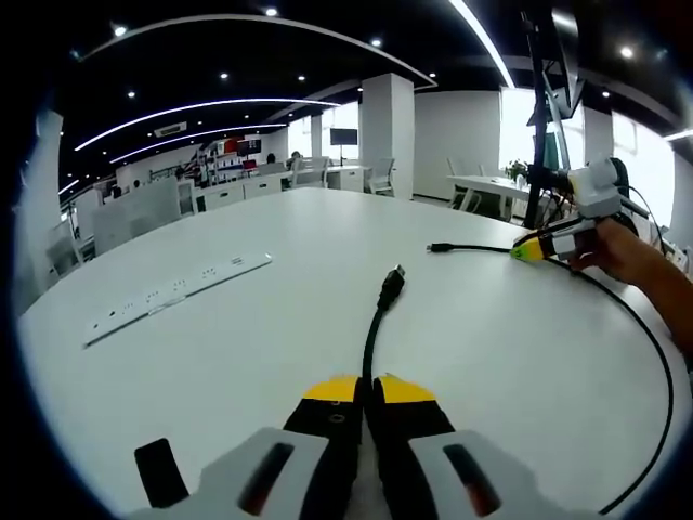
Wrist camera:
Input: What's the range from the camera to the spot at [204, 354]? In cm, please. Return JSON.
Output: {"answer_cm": 13.3}
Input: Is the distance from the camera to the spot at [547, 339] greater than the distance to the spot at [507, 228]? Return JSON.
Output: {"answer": false}
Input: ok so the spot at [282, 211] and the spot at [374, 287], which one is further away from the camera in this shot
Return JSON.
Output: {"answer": "spot at [282, 211]"}
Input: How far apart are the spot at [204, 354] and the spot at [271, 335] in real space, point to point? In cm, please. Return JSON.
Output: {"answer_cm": 5.9}
